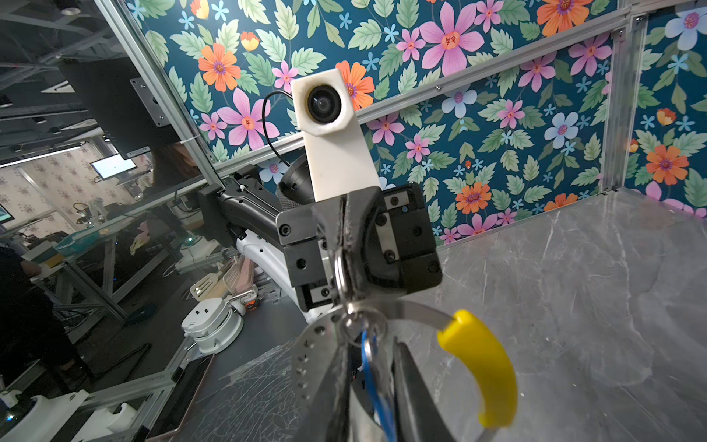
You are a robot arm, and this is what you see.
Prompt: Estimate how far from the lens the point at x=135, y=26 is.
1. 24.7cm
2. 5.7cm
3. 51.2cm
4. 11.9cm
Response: 3. 51.2cm

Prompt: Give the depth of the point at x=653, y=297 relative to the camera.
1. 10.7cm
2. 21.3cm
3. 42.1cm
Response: 3. 42.1cm

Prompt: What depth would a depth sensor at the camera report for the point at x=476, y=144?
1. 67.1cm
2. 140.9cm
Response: 1. 67.1cm

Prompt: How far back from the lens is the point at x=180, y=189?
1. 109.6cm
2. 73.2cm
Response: 2. 73.2cm

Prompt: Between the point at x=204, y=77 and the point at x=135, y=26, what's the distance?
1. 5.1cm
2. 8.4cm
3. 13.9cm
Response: 3. 13.9cm

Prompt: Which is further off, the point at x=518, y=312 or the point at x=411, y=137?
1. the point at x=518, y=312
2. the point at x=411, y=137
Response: 2. the point at x=411, y=137

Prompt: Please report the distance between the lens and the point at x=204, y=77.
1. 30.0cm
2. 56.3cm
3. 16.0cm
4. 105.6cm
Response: 2. 56.3cm

